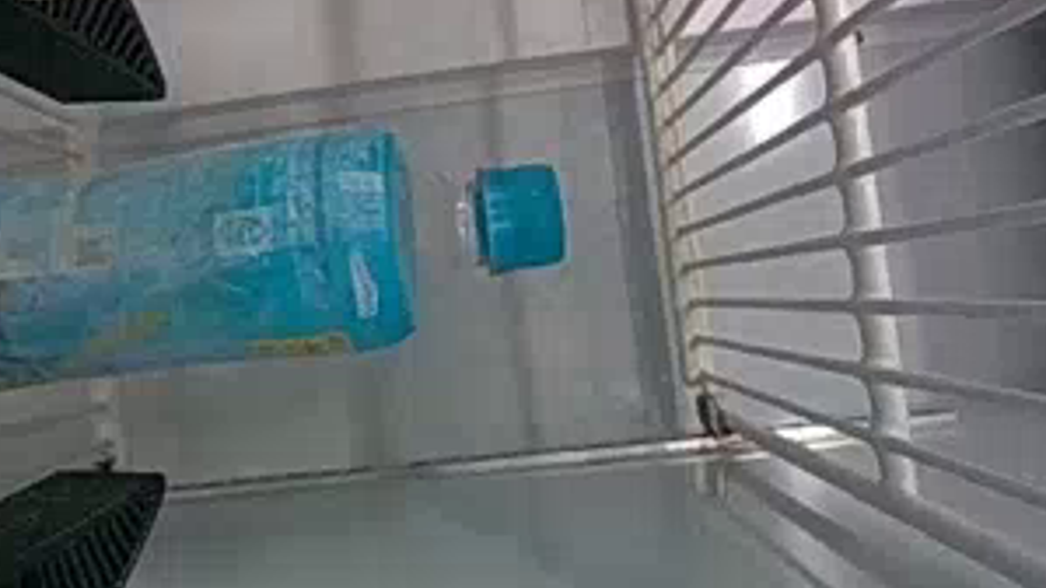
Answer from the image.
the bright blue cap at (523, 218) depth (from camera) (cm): 20
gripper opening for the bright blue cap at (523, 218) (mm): 24
